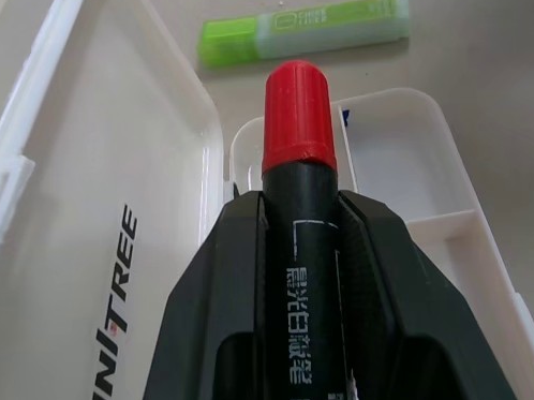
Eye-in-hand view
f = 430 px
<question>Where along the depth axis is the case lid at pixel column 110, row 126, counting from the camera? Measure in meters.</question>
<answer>About 0.131 m</answer>
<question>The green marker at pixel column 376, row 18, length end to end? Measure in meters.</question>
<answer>About 0.116 m</answer>
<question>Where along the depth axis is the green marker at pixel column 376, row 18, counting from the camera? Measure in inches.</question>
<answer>About 8.4 in</answer>
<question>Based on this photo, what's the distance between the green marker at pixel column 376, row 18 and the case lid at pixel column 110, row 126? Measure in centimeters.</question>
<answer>About 14.8 cm</answer>
